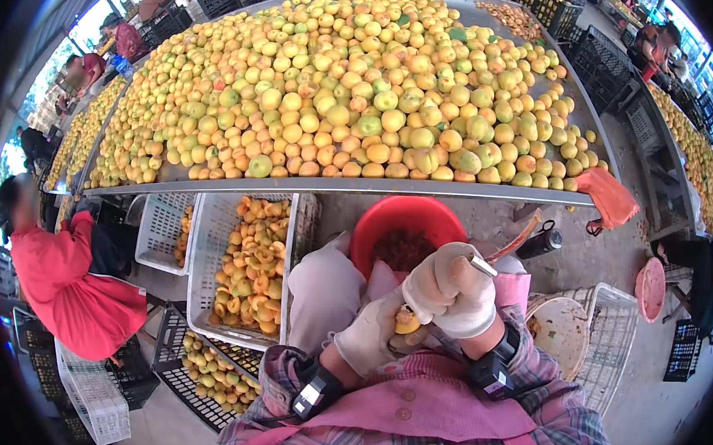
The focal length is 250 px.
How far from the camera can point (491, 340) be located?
22.7 cm

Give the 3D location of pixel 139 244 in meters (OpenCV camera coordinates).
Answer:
(-0.864, 0.094, 0.708)

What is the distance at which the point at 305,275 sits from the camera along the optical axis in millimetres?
402

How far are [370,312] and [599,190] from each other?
612mm

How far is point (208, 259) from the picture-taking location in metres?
0.72

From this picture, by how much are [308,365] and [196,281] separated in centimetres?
58.1

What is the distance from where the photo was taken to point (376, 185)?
0.45 metres

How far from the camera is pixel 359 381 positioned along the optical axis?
281 millimetres

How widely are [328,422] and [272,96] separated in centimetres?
61.8

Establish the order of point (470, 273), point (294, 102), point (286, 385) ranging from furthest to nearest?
point (294, 102) → point (286, 385) → point (470, 273)

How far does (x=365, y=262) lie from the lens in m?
0.66

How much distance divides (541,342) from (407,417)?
0.77m

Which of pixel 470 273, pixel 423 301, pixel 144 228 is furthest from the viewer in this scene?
pixel 144 228

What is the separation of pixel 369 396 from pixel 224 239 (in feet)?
2.54

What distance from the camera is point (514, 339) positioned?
0.23 metres

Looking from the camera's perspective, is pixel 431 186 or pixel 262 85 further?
pixel 262 85

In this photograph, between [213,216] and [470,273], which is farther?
[213,216]

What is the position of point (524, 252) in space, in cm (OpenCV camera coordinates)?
(60.1, 11.3, 74.5)

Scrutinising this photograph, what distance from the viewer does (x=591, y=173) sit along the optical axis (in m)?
0.39

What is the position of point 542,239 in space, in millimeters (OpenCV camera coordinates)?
(577, 56, 619)

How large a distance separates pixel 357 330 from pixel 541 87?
2.846 feet

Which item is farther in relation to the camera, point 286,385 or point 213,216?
point 213,216

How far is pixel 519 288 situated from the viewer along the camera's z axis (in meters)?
0.35
